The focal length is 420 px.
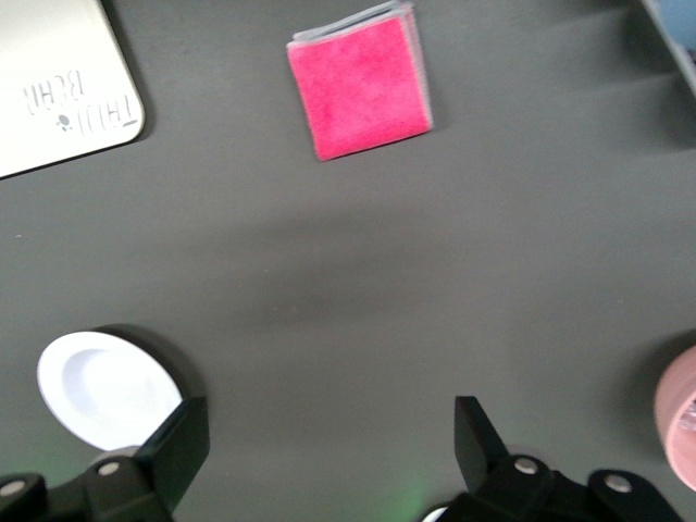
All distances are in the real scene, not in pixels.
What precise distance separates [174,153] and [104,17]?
0.481 feet

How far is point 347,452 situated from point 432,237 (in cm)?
35.2

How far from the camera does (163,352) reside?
598 millimetres

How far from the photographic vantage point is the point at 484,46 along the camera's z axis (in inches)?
15.60

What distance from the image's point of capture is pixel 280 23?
41.4 cm

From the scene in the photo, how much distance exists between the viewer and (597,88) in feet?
1.299

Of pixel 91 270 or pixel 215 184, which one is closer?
pixel 215 184

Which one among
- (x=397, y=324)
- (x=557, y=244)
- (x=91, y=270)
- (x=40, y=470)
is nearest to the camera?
(x=557, y=244)

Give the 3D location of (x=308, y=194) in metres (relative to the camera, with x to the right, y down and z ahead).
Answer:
(-0.049, -0.077, 0.477)

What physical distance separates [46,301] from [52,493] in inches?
23.85

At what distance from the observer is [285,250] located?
50.7 cm

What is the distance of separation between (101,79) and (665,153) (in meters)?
0.591

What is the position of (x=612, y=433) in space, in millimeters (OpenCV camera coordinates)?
(336, 220, 536)

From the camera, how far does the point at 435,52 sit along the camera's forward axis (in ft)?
1.327

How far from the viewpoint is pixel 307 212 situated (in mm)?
485

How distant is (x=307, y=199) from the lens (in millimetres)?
479

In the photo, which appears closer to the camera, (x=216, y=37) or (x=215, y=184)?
(x=216, y=37)

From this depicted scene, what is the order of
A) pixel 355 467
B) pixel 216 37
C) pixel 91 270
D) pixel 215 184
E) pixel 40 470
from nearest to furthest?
pixel 216 37 → pixel 215 184 → pixel 91 270 → pixel 355 467 → pixel 40 470

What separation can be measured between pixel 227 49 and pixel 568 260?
1.401 feet

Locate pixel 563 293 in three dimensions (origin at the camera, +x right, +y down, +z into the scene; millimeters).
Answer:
(242, 35, 477)

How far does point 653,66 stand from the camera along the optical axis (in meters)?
0.383

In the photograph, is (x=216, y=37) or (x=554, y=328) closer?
(x=216, y=37)

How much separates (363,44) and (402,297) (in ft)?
0.911
